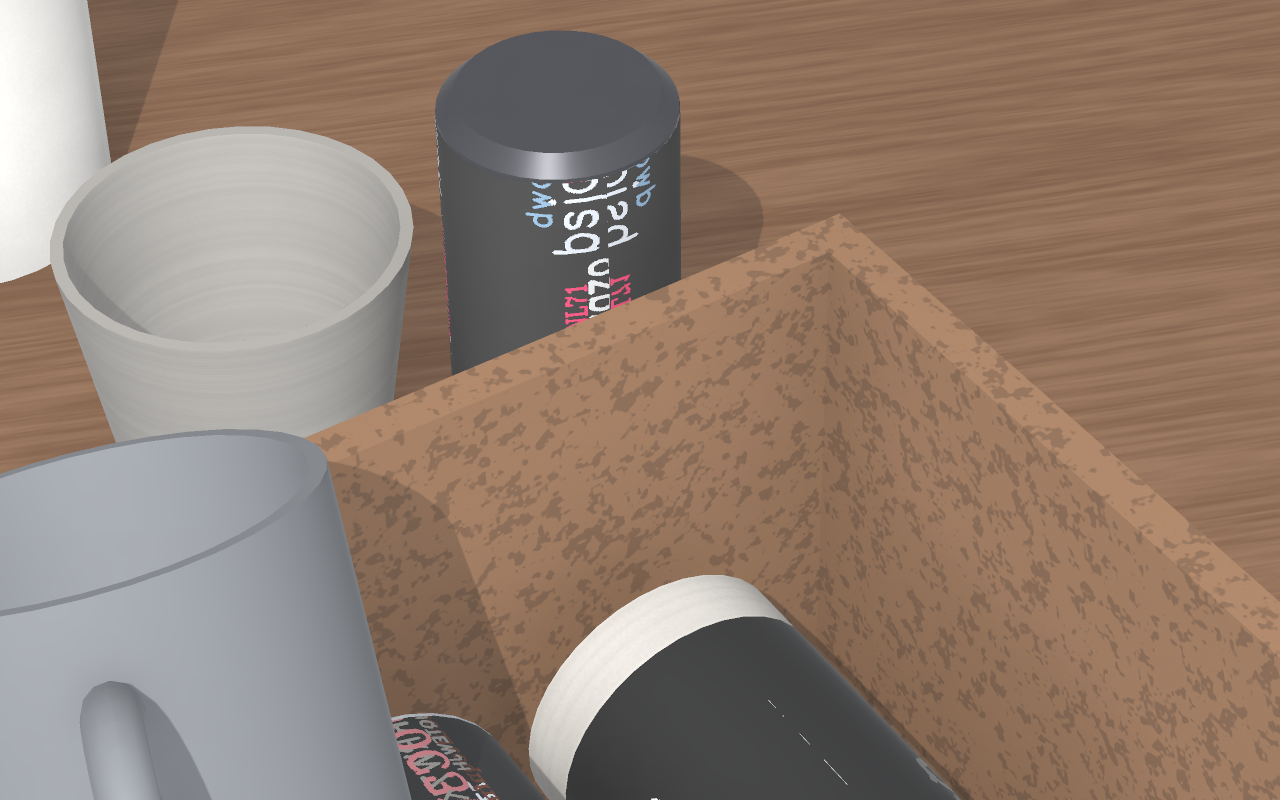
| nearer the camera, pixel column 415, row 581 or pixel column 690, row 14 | pixel column 415, row 581 |
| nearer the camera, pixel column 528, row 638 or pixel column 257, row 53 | pixel column 528, row 638 |
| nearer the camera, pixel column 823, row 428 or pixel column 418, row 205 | pixel column 823, row 428 |
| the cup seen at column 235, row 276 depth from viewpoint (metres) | 0.804 |
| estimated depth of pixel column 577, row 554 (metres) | 0.699 |
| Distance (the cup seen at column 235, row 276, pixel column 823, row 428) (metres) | 0.165 |
